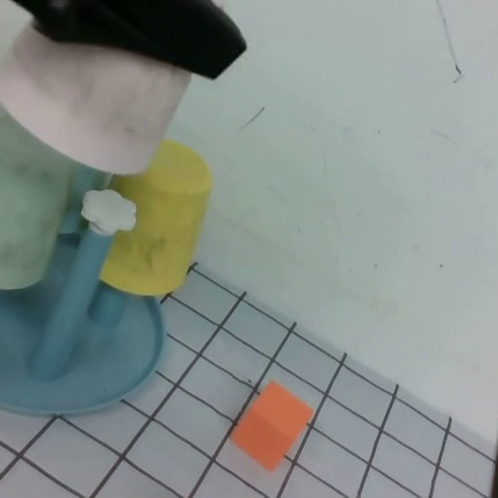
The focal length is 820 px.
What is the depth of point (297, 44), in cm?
49.3
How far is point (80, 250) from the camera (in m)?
0.41
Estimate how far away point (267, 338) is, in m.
0.56
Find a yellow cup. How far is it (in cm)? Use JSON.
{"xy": [156, 220], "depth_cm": 44.4}
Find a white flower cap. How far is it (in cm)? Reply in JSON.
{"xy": [109, 212], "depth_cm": 39.4}
